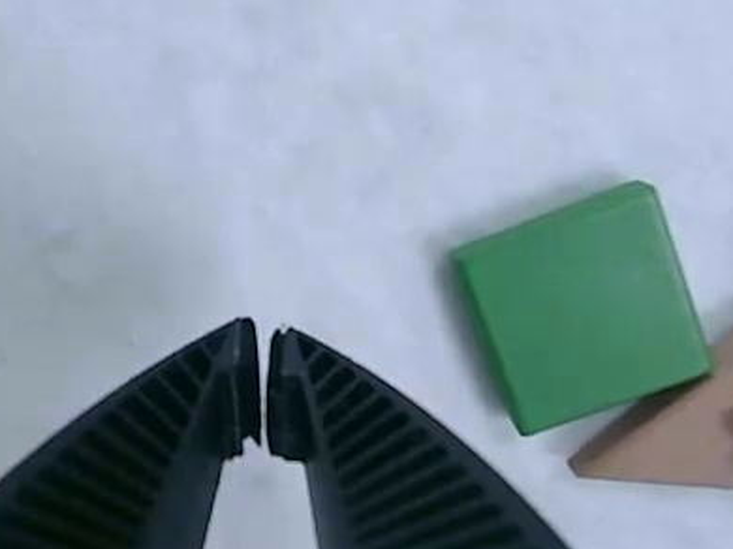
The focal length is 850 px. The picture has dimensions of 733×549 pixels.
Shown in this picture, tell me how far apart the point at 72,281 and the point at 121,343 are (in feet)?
0.05

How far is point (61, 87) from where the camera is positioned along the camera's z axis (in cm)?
15.1

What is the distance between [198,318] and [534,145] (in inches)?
2.79

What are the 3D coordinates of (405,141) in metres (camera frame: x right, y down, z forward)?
(0.007, -0.024, 0.158)

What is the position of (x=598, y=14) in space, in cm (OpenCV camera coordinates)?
(4.1, -4.6, 15.4)

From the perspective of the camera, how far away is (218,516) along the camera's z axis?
0.17 meters

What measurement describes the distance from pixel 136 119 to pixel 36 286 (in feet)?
0.13

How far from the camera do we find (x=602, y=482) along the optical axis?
0.18m

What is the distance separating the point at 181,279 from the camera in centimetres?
16.1

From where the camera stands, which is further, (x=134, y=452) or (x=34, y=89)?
(x=34, y=89)

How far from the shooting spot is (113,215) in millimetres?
158

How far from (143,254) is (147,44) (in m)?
0.04

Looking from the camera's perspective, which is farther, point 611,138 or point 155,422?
point 611,138

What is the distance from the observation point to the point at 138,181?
0.16 meters

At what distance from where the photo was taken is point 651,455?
17.4 cm

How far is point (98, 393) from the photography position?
166mm

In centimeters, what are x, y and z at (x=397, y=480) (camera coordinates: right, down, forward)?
(0.3, 2.3, 9.8)

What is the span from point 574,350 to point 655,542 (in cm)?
4.7

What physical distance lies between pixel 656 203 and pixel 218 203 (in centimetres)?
7.8

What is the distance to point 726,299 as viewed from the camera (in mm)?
169
